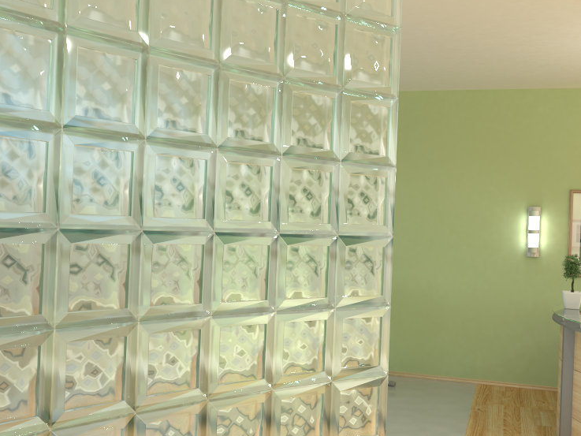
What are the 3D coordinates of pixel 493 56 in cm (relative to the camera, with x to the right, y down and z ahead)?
(195, -155, 670)

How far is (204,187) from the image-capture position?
166 centimetres

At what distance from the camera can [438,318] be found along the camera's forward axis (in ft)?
27.6

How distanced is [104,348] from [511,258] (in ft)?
24.1

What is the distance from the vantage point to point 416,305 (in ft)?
27.9

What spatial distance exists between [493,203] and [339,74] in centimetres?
675

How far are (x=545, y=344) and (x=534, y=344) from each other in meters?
0.13

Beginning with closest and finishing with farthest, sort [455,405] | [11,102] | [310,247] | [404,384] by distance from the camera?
[11,102], [310,247], [455,405], [404,384]

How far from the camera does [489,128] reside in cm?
828

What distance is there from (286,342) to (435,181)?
272 inches

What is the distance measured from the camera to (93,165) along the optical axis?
146 centimetres

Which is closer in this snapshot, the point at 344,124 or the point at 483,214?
the point at 344,124

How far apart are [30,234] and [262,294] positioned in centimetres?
62

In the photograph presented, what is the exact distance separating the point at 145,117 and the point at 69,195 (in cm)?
25

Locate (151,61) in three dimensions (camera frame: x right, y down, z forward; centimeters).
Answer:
(-31, -35, 155)

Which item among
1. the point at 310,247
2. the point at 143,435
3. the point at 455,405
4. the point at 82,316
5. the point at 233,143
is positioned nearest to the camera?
the point at 82,316

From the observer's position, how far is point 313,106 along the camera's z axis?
1.86m

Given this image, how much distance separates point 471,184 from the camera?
833 cm

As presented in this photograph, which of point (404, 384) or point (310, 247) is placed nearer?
point (310, 247)

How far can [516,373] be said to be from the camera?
320 inches

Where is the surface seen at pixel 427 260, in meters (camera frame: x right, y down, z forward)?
(1.67, 0.52, 8.47)

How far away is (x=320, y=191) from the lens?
1876 mm
